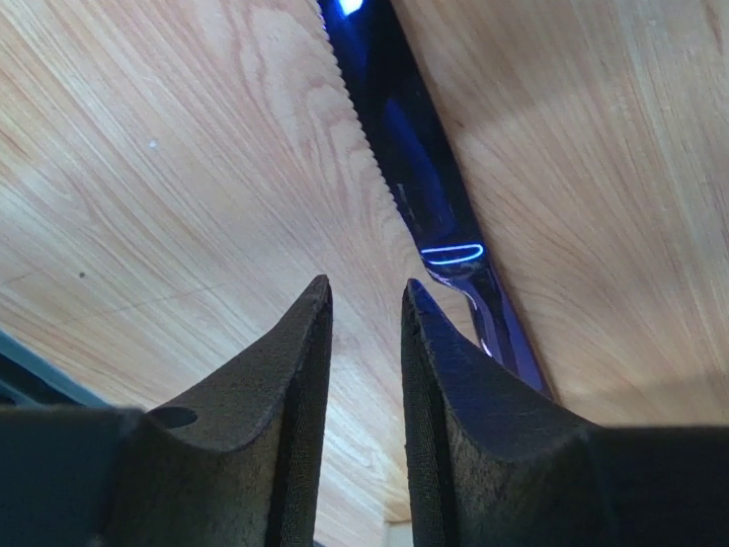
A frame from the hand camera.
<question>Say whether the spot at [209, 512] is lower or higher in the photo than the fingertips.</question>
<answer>In the photo, the spot at [209, 512] appears lower than the fingertips.</answer>
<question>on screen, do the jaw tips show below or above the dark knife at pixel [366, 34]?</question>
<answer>The jaw tips appear below the dark knife at pixel [366, 34] in the photo.</answer>
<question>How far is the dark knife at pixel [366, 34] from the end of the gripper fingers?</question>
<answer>That's about 5.7 centimetres.</answer>
